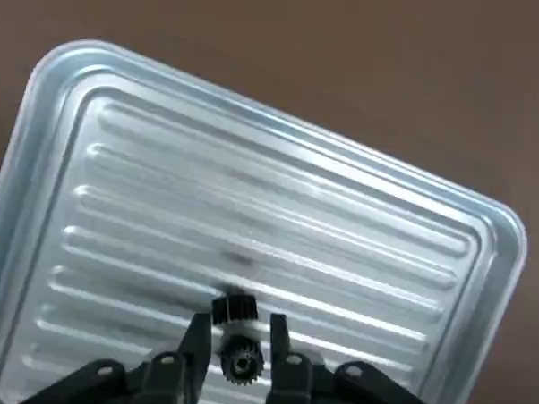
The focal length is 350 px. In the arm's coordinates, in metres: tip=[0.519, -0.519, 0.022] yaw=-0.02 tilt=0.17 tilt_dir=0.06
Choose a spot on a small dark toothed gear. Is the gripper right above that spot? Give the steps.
Small dark toothed gear: at (239, 363)
Spot straight below the gripper: (239, 319)
Gap right in the image ≈ 0.000 m
Gap up in the image ≈ -0.022 m
Image right, in the arm's axes = (cos(yaw), sin(yaw)) = (cos(-0.02), sin(-0.02)) = (1.000, -0.020)
Image up, in the arm's axes = (-sin(yaw), cos(yaw)) = (0.020, 1.000)
Move = gap right × image right + gap up × image up = 0.000 × (1.000, -0.020) + (-0.022) × (0.020, 1.000) = (0.000, -0.022) m
Goal = tip + move = (0.519, -0.519) + (0.000, -0.022) = (0.519, -0.541) m
Distance to move = √(0.000² + (-0.022)²) = 0.022 m
Lined up (within 0.02 m)? 0.022 ≥ 0.02, so no
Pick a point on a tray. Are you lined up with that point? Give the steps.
Tray: at (268, 161)
Spot straight below the gripper: (239, 319)
Gap right in the image ≈ 0.016 m
Gap up in the image ≈ 0.077 m
Image right, in the arm's axes = (cos(yaw), sin(yaw)) = (cos(-0.02), sin(-0.02)) = (1.000, -0.020)
Image up, in the arm's axes = (-sin(yaw), cos(yaw)) = (0.020, 1.000)
Move = gap right × image right + gap up × image up = 0.016 × (1.000, -0.020) + 0.077 × (0.020, 1.000) = (0.018, 0.077) m
Goal = tip + move = (0.519, -0.519) + (0.018, 0.077) = (0.537, -0.442) m
Distance to move = √(0.018² + 0.077²) = 0.079 m
Lined up (within 0.02 m)? 0.079 ≥ 0.02, so no
